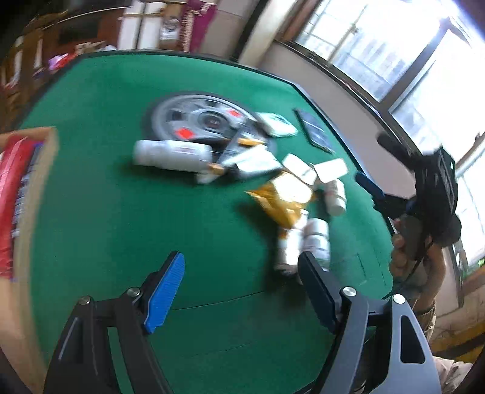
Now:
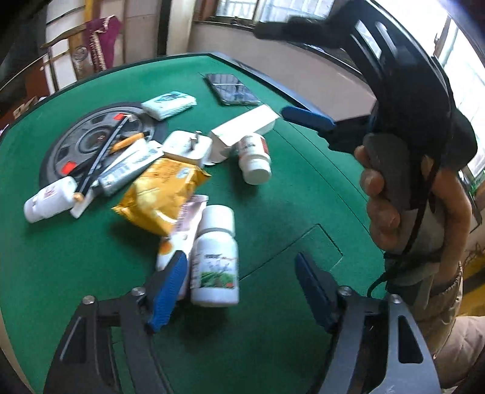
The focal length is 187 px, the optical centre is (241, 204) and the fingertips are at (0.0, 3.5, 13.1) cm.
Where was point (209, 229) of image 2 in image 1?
[318, 233]
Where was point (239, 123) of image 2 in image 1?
[329, 168]
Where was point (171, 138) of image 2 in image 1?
[288, 158]
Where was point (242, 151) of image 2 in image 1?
[329, 189]
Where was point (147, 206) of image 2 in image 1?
[282, 203]
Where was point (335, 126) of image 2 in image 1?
[384, 197]
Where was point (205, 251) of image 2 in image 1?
[317, 245]
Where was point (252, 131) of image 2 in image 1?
[336, 177]
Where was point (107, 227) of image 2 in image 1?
[234, 203]
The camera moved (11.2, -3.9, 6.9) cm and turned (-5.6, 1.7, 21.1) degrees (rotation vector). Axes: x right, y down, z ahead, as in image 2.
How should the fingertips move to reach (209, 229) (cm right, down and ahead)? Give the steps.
In image 1: (318, 233)
Lens distortion: too large to triangulate
Depth ≈ 14.0 cm
Right of the camera = (x − centre x) × depth / focal length = (209 − 241) × 14.0 / 187 = -2.4 cm
Down from the camera = (y − centre y) × depth / focal length = (229 − 204) × 14.0 / 187 = 1.9 cm
Offset = (right, down, depth) − fingertips = (-2.4, 1.9, 14.0) − (0.0, 3.5, 13.1) = (-2.4, -1.6, 0.9) cm
If I closed now, would that point be between the fingertips? maybe
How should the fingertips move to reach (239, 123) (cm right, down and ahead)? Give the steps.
In image 1: (329, 168)
Lens distortion: too large to triangulate
Depth ≈ 23.1 cm
Right of the camera ≈ -0.3 cm
Down from the camera ≈ -10.7 cm
Offset = (right, down, depth) − fingertips = (-0.3, -10.7, 23.1) − (0.0, 3.5, 13.1) = (-0.3, -14.2, 10.0) cm
If I closed now, would that point be between the fingertips? no
